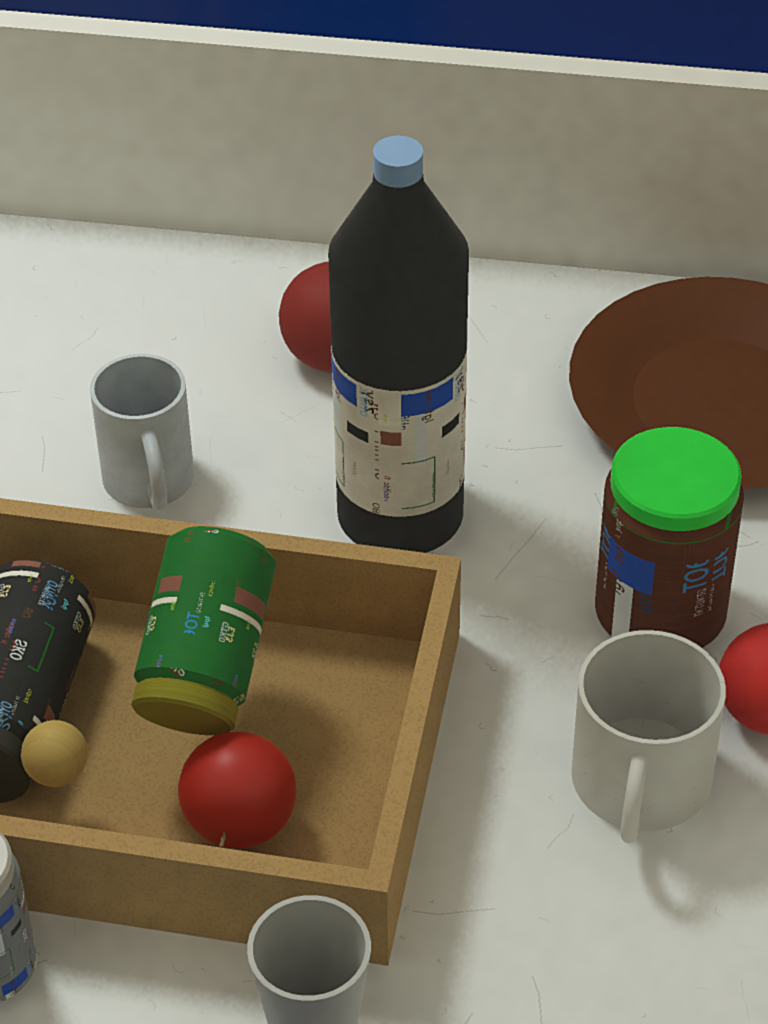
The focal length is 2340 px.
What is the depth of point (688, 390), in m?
1.701
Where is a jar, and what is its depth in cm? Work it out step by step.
Pixel: (203, 630)
Opposite edges: (179, 730), (226, 530)
Size in the image = sqrt((226 - 179)**2 + (730 - 530)**2) = 205 px
Physical size ~ 12.5 cm
Distance = focal length * physical size / size in the image = 2340 * 12.5 / 205 = 142.7 cm
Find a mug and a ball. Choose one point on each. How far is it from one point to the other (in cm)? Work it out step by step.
Mug: pixel (651, 706), depth ~ 148.1 cm
Ball: pixel (54, 753), depth ~ 138.6 cm
Gap across the image ~ 36.5 cm
Depth gap = 148.1 - 138.6 = 9.5 cm
Straight-line distance = sqrt(gap across the image**2 + depth gap**2) = sqrt(36.5**2 + 9.5**2) = 37.7 cm
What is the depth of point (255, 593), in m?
1.418
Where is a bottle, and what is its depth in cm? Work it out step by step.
Pixel: (399, 359)
Opposite edges: (331, 344), (466, 344)
Size in the image = 466 - 331 = 135 px
Physical size ~ 8.6 cm
Distance = focal length * physical size / size in the image = 2340 * 8.6 / 135 = 149.1 cm
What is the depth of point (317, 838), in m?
1.430
